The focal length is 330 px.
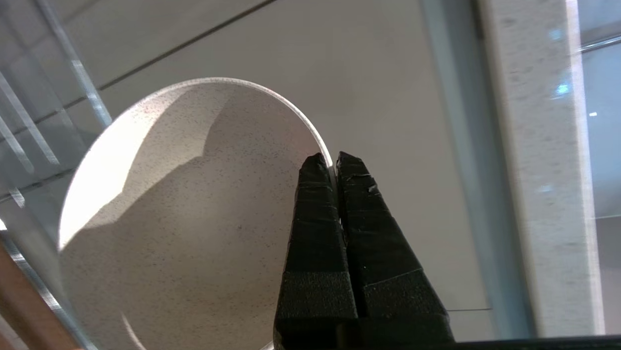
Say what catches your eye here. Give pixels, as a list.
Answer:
- bowl (189, 215)

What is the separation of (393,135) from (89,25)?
31.0 cm

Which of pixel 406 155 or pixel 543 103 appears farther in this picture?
pixel 406 155

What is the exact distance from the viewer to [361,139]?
0.939 feet

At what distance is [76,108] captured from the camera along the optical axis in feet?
1.208

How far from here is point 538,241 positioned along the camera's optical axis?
0.755 ft

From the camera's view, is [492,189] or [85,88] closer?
[492,189]

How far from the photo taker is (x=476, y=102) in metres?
0.230

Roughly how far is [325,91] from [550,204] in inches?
7.31

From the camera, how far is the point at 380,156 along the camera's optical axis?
288 millimetres

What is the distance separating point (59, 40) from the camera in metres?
0.336

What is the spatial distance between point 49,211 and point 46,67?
233 millimetres

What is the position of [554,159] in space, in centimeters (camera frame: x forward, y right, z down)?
(20.7, 15.7, -1.0)

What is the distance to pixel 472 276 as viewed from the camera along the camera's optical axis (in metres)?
0.311

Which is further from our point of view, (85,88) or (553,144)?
(85,88)

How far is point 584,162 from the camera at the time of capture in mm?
200

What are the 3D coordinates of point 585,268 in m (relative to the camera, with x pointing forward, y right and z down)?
(0.222, 0.192, 0.065)

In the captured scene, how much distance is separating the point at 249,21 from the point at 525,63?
204 millimetres
